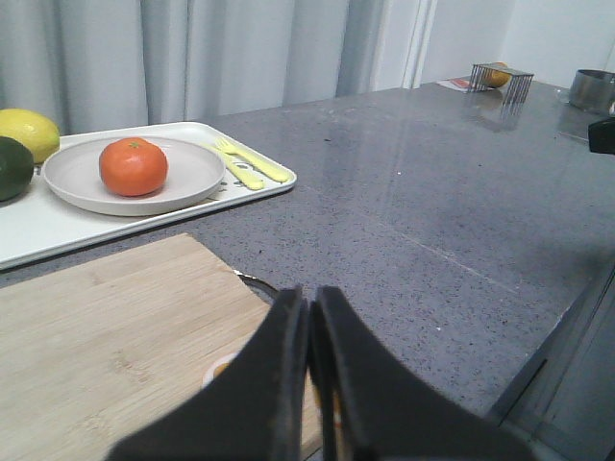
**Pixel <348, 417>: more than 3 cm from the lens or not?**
yes

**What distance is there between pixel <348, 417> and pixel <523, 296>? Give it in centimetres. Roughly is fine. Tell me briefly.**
My estimate is 44 cm.

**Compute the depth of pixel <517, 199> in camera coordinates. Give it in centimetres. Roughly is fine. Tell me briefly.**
Close to 67 cm.

